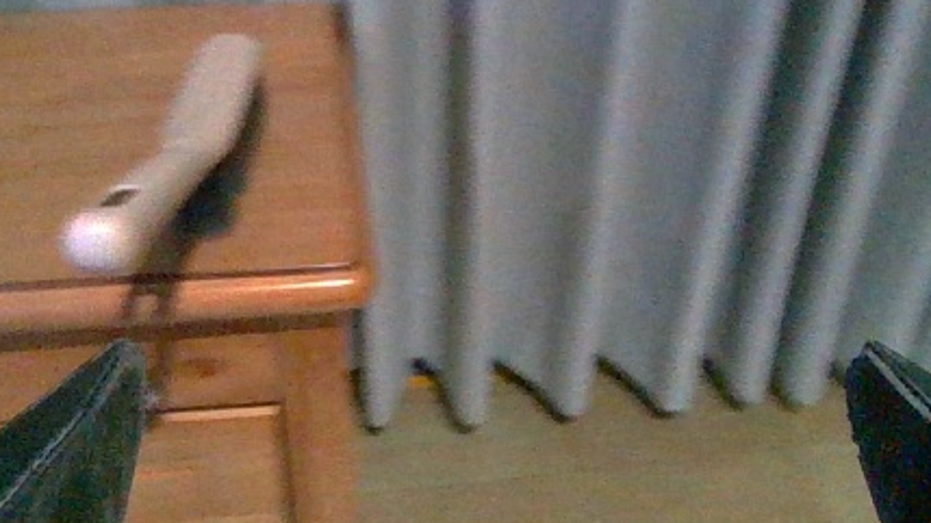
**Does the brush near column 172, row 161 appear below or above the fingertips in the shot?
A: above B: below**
A

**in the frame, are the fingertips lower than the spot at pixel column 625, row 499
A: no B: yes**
A

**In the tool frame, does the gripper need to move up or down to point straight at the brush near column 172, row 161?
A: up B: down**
B

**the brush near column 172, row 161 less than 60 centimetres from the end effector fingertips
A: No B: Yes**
B

